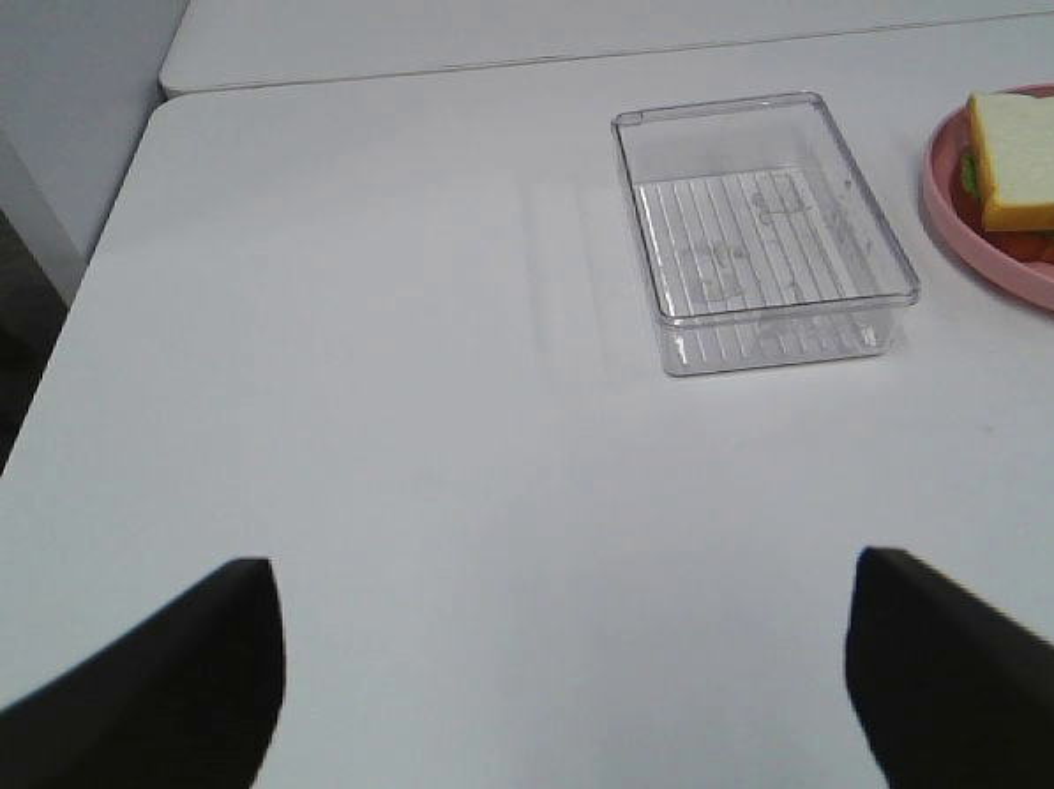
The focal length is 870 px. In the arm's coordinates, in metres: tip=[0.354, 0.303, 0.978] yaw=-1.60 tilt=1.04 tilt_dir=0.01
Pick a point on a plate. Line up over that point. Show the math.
Plate: at (1024, 272)
Going straight down, the gripper lands: below the image
Offset right in the image ≈ 0.243 m
Offset up in the image ≈ 0.294 m
Image right, in the arm's axes = (cos(yaw), sin(yaw)) = (cos(-1.60), sin(-1.60)) = (-0.029, -1.000)
Image up, in the arm's axes = (-sin(yaw), cos(yaw)) = (1.000, -0.029)
Move = offset right · image right + offset up · image up = 0.243 · (-0.029, -1.000) + 0.294 · (1.000, -0.029) = (0.287, -0.252) m
Goal = tip + move = (0.354, 0.303) + (0.287, -0.252) = (0.641, 0.051) m
Length of the move = √(0.287² + (-0.252)²) = 0.382 m
Lined up before moving (within 0.02 m)? 0.382 ≥ 0.02, so no
